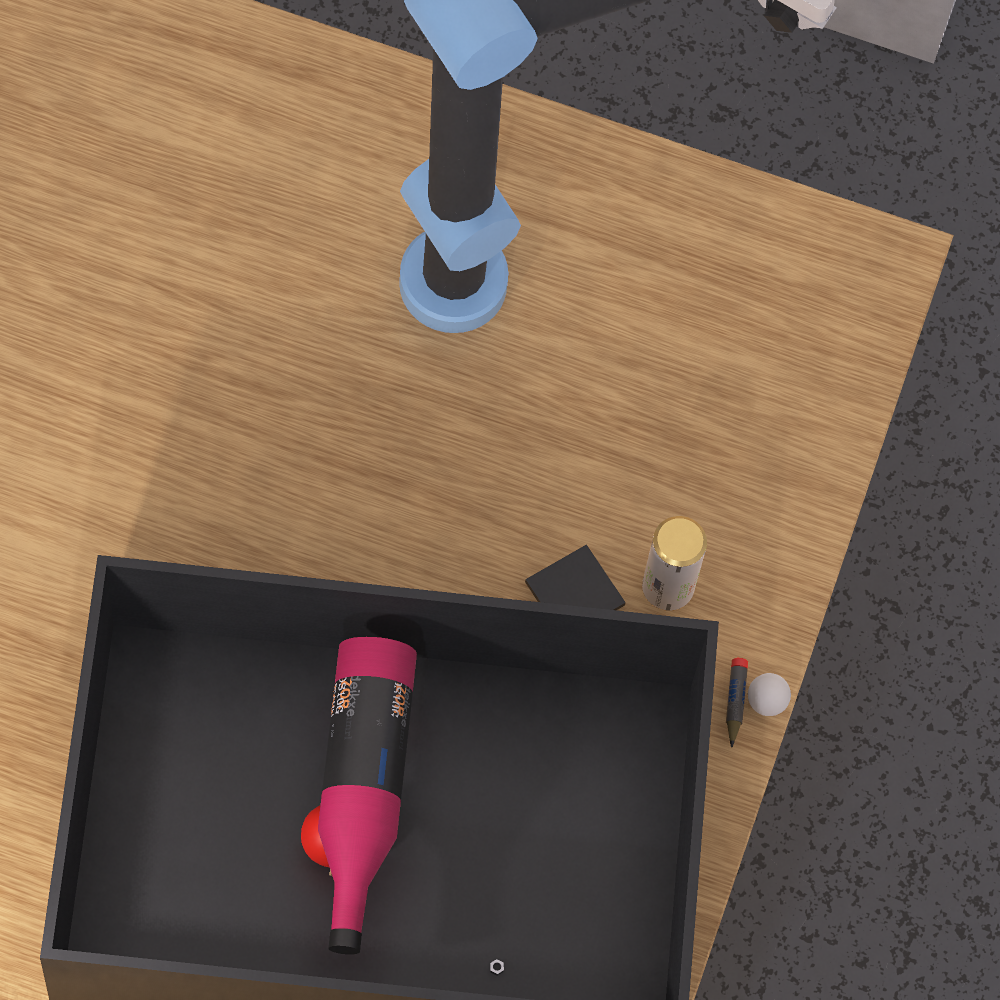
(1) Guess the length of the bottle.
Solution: Approx. 0.31 meters
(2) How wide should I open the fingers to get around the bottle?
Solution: Approx. 0.07 meters
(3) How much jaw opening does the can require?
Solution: Approx. 0.05 meters
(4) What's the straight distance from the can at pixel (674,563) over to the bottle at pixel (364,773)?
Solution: Approx. 0.37 meters
